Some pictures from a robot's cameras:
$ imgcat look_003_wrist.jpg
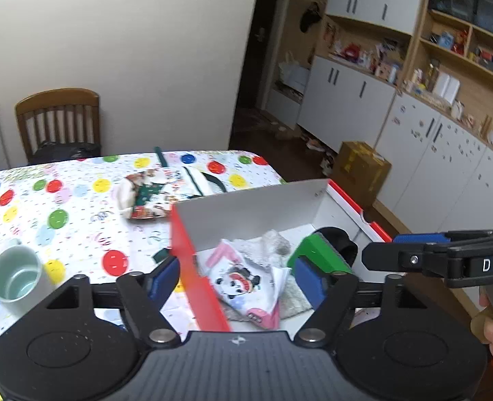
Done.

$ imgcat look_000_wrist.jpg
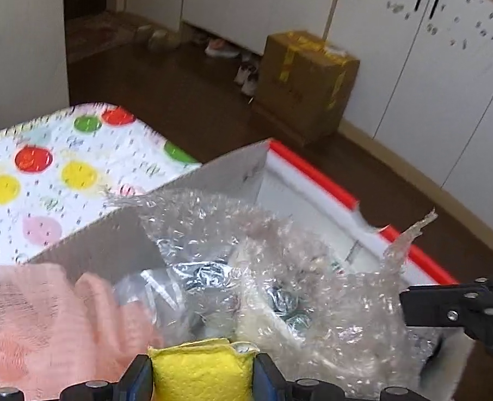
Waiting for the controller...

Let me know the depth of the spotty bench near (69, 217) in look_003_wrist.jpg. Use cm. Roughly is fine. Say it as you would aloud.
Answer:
thirty-eight centimetres
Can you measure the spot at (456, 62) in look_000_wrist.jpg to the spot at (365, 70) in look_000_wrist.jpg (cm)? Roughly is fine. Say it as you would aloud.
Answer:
forty-five centimetres
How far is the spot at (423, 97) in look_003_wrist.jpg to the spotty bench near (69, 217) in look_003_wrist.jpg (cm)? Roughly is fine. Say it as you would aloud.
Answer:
two hundred thirteen centimetres
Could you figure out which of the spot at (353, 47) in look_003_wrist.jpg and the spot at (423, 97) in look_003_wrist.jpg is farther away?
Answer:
the spot at (353, 47) in look_003_wrist.jpg
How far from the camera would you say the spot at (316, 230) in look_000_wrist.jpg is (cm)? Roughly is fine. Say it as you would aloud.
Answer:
thirty-two centimetres
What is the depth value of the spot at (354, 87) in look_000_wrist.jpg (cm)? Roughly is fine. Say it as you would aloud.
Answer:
one hundred eighty-six centimetres
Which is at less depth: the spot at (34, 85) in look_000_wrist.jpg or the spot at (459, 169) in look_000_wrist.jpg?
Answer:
the spot at (34, 85) in look_000_wrist.jpg
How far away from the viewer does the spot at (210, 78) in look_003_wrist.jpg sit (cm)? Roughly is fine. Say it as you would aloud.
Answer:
one hundred nineteen centimetres
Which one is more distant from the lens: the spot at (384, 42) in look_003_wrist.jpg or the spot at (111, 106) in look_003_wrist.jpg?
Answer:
the spot at (384, 42) in look_003_wrist.jpg
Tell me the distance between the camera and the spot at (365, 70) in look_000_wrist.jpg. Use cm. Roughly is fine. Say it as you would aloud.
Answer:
one hundred seventy-eight centimetres
